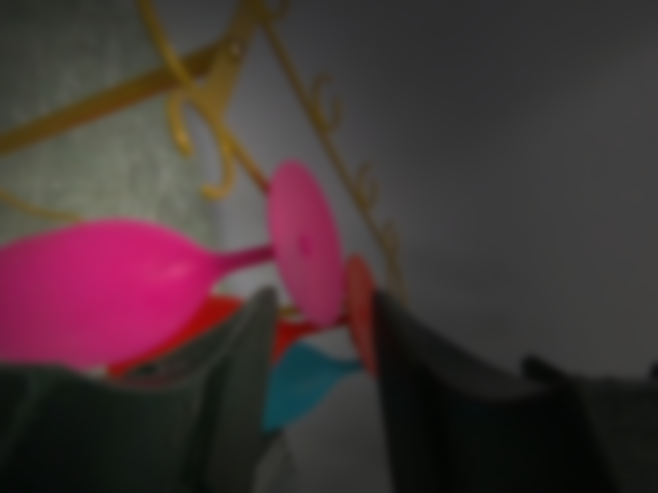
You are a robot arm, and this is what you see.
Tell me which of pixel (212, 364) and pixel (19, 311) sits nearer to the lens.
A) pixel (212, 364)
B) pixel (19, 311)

A)

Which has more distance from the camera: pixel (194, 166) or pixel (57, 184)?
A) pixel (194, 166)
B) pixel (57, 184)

A)

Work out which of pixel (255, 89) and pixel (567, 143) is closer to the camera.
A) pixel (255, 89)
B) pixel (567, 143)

B)

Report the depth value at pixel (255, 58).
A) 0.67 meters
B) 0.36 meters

A)

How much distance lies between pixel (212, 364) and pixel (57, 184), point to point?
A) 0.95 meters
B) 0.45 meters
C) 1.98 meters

B)

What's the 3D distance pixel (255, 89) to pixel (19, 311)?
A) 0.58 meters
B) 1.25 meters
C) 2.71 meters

A)

